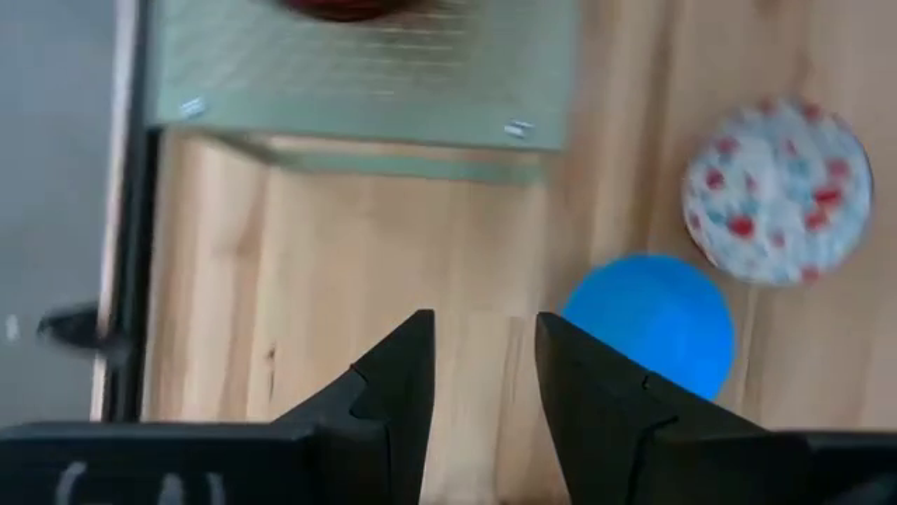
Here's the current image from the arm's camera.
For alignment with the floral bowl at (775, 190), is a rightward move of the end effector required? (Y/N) Y
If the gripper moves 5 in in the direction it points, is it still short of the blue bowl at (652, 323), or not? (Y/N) Y
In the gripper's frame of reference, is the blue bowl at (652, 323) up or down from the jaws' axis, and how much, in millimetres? You'd move 106 mm down.
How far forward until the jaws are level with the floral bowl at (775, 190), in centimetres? 22.2 cm from the fingertips.
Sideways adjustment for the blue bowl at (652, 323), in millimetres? From here, 139 mm right.
